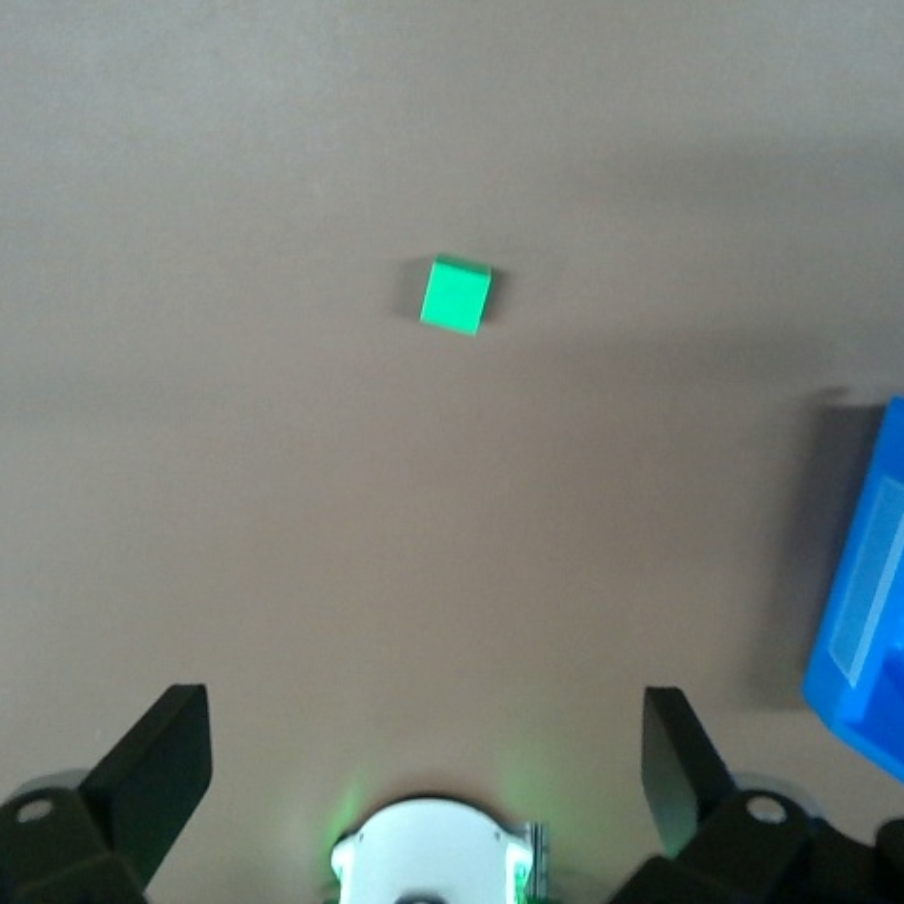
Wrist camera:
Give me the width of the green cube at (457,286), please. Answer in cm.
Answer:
The real-world width of the green cube at (457,286) is close to 3.4 cm.
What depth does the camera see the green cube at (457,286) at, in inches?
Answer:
The z-distance from the camera to the green cube at (457,286) is 17.1 in.
